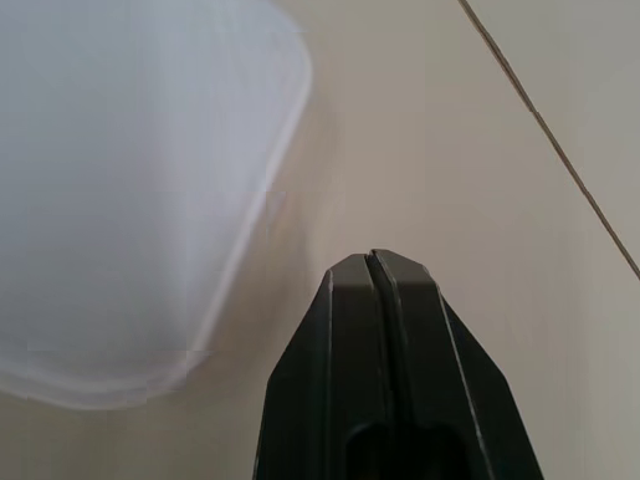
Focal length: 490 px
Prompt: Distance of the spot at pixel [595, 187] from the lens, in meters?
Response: 0.168 m or so.

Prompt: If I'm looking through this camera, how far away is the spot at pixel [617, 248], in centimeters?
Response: Somewhere near 16.7 cm.

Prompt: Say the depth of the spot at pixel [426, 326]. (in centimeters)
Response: Around 6.6 cm.

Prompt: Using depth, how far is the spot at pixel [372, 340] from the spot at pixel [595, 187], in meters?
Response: The distance is about 0.141 m.

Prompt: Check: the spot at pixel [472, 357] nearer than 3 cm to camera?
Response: no

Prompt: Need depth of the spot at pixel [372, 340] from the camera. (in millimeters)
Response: Roughly 64 mm.

